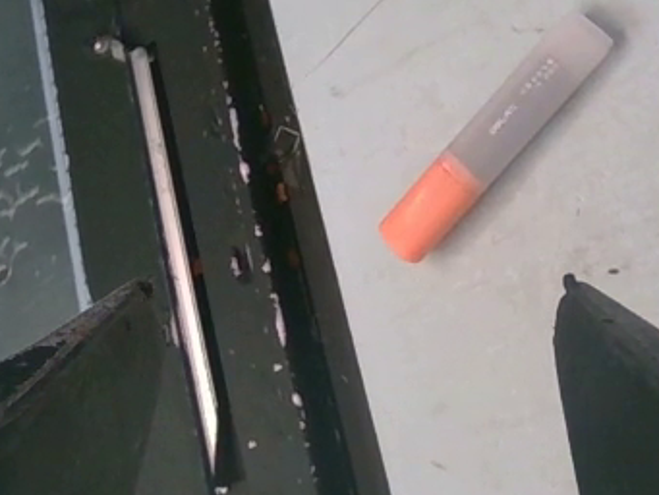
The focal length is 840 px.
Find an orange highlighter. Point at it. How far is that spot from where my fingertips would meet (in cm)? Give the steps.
Where the fingertips would meet: at (357, 296), depth ≈ 14.9 cm
Orange highlighter: at (495, 132), depth ≈ 32.3 cm
Forward = object depth - fingertip depth = 32.3 - 14.9 = 17.4 cm
Right of the fingertips ≈ 5.2 cm
Down from the fingertips ≈ -4.4 cm
Straight-line distance = √(forward² + right² + down²) = √(17.4² + 5.2² + (-4.4)²) = 18.7 cm
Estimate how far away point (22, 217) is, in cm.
48.4
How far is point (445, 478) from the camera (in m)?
0.34
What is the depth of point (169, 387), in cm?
41.2
